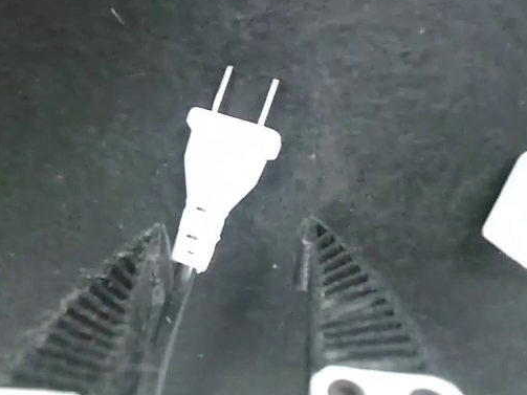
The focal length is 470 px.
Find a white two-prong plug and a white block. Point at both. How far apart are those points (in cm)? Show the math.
White two-prong plug: pixel (224, 170), depth: about 12.8 cm
White block: pixel (522, 213), depth: about 13.8 cm
Gap in the image plane: about 8.7 cm
Depth gap = 13.8 - 12.8 = 1.0 cm
Straight-line distance = sqrt(gap in the image plane^2 + depth gap^2) = sqrt(8.7^2 + 1.0^2) = 8.8 cm
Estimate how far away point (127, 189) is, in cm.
14.1
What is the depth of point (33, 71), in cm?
12.7
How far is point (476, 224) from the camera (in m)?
0.150
